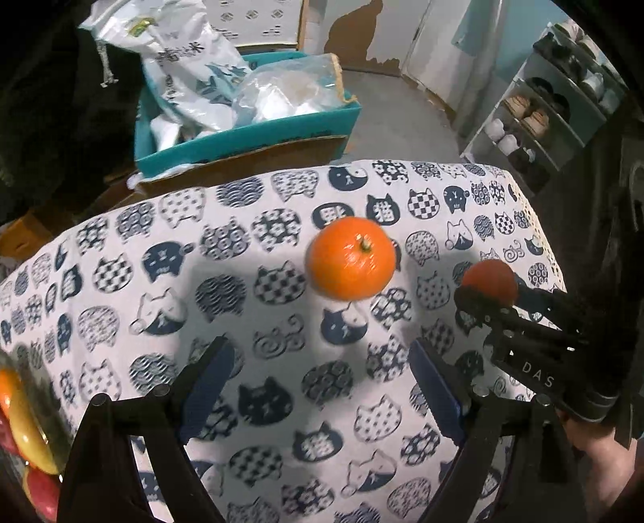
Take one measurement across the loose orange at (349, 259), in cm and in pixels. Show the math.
True size ≈ 6.0 cm
Edge pixels: (322, 229), (378, 293)
Size in the image = √((378 - 322)² + (293 - 229)²) = 85 px
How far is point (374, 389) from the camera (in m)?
0.180
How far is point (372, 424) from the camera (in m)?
0.168
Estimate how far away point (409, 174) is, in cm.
24.1
